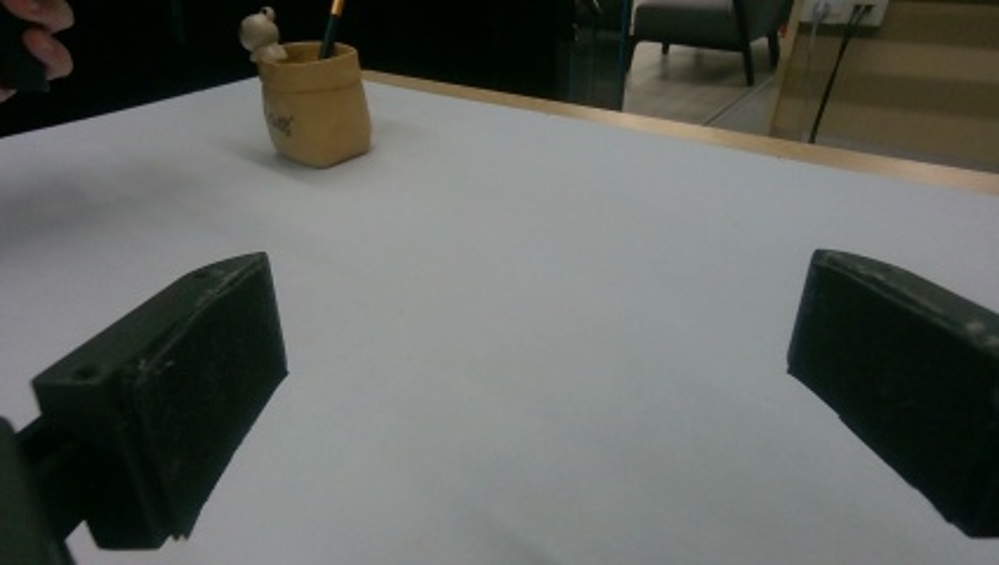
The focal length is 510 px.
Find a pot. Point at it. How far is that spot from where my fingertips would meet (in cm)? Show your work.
Where the fingertips would meet: at (539, 312), depth ≈ 11.2 cm
Pot: at (314, 100), depth ≈ 36.3 cm
Ahead = object depth - fingertip depth = 36.3 - 11.2 = 25.1 cm
Right of the fingertips ≈ -14.0 cm
Down from the fingertips ≈ -13.6 cm
Distance = √(ahead² + right² + down²) = √(25.1² + (-14.0)² + (-13.6)²) = 31.8 cm
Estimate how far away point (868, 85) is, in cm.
125.4
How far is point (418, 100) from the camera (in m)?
0.53
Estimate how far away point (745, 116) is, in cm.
254.3
